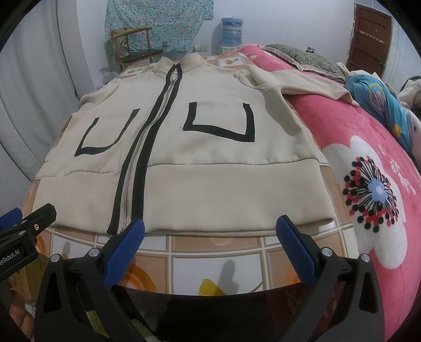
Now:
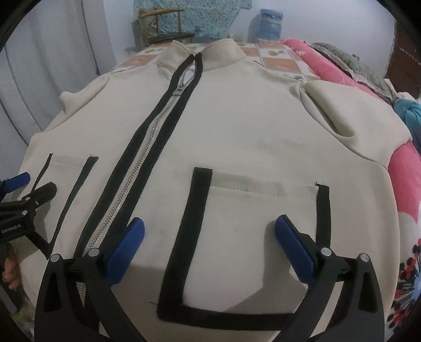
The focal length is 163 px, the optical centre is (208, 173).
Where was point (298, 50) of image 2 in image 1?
[251, 55]
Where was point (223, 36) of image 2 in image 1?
[189, 48]
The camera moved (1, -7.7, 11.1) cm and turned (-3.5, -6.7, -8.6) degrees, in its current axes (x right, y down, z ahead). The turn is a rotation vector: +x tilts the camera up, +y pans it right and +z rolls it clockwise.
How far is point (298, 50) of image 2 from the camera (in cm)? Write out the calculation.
Match in image 1: (251, 55)
Lens distortion: too large to triangulate
Estimated depth: about 38.3 cm
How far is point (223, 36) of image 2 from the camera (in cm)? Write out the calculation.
Match in image 1: (189, 48)
Lens distortion: too large to triangulate
Estimated depth: about 135.0 cm
